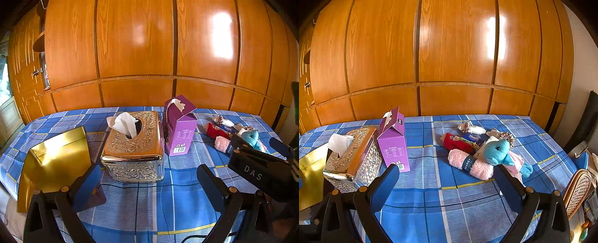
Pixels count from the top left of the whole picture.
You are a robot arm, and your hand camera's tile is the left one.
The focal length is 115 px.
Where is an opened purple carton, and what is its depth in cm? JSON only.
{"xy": [178, 126], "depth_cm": 25.9}
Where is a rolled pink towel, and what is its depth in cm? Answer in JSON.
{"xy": [221, 143], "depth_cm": 32.0}
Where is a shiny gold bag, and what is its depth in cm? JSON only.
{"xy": [54, 161], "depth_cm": 29.1}
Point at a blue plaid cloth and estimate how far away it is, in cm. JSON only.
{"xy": [141, 202], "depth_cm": 20.8}
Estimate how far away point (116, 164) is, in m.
0.200
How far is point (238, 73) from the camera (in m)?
0.459
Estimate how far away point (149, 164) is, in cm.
19.7
